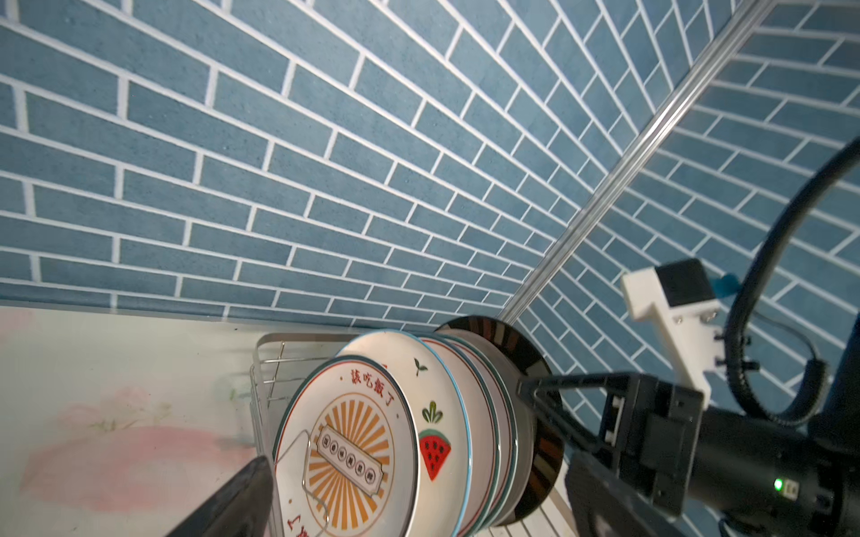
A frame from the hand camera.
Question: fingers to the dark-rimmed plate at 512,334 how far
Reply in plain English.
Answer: Looks like 11.4 inches.

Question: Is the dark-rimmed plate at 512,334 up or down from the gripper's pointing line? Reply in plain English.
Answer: You'd move down.

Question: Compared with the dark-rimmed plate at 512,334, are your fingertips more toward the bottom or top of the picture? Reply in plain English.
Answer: The fingertips are closer to the bottom edge than the dark-rimmed plate at 512,334.

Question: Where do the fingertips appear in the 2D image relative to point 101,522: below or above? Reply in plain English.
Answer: In the 2D image, the fingertips are above point 101,522.

